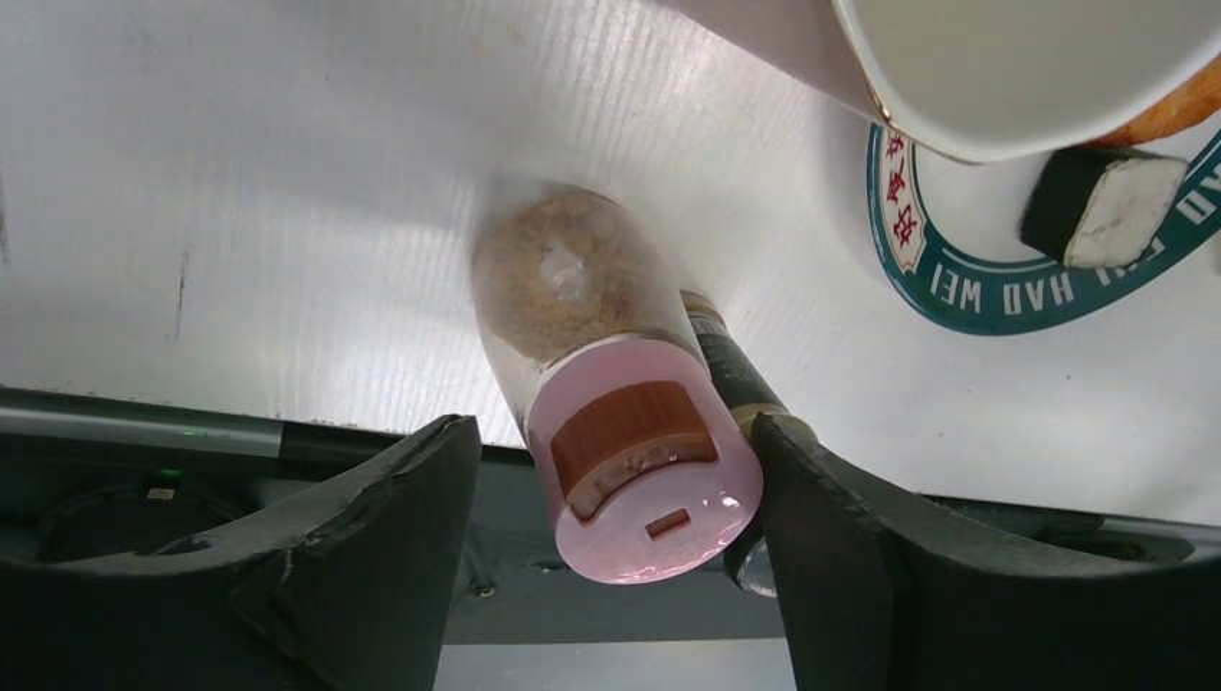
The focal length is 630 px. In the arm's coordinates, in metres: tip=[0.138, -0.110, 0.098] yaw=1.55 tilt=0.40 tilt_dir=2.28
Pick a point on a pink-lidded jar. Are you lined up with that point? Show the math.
Pink-lidded jar: at (650, 475)
Going straight down, the gripper lands at: (612, 428)
Error right in the image: about -0.001 m
Error up in the image: about 0.011 m (as if seen from straight overhead; perspective puts the point's pixel below the landing spot)
Image right, in the arm's axes = (cos(yaw), sin(yaw)) = (cos(1.55), sin(1.55)) = (0.021, 1.000)
Image up, in the arm's axes = (-sin(yaw), cos(yaw)) = (-1.000, 0.021)
Move = error right * image right + error up * image up = -0.001 * (0.021, 1.000) + 0.011 * (-1.000, 0.021) = (-0.011, -0.001) m
Target = tip + move = (0.138, -0.110) + (-0.011, -0.001) = (0.127, -0.111) m
Distance to move = sqrt((-0.011)^2 + (-0.001)^2) = 0.011 m
Lined up (within 0.02 m)? 0.011 < 0.02, so yes
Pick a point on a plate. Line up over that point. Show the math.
Plate: at (976, 281)
Going straight down, the gripper lands at: (612, 428)
Error right in the image: about 0.170 m
Error up in the image: about -0.019 m (as if seen from straight overhead; perspective puts the point's pixel above the landing spot)
Image right, in the arm's axes = (cos(yaw), sin(yaw)) = (cos(1.55), sin(1.55)) = (0.021, 1.000)
Image up, in the arm's axes = (-sin(yaw), cos(yaw)) = (-1.000, 0.021)
Move = error right * image right + error up * image up = 0.170 * (0.021, 1.000) + (-0.019) * (-1.000, 0.021) = (0.023, 0.170) m
Target = tip + move = (0.138, -0.110) + (0.023, 0.170) = (0.161, 0.060) m
Distance to move = sqrt(0.023^2 + 0.170^2) = 0.172 m
Already lined up (within 0.02 m)? 0.172 >= 0.02, so no
